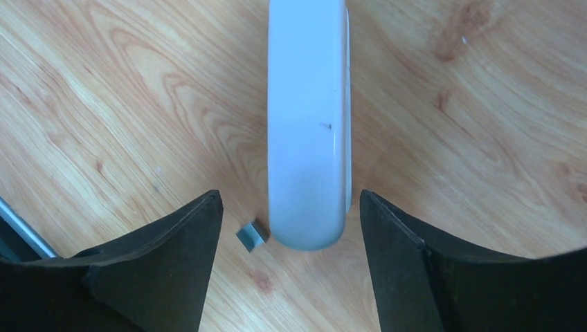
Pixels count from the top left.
**Let me know the depth of pixel <417, 33>. Use millimetres.**
about 133mm

**What's the range from the camera to pixel <526, 54>, in millimetres?**
about 124mm

**Range to pixel <369, 119>, in millimetres?**
about 146mm

**Estimate how far from the lens pixel <481, 238> is. Use millimetres.**
about 144mm

**I want to know how far pixel <271, 21> is from the camera. Use millimetres.**
about 110mm

**Are the camera and pixel <212, 273> separated by more than 300mm? (yes/no)**
no

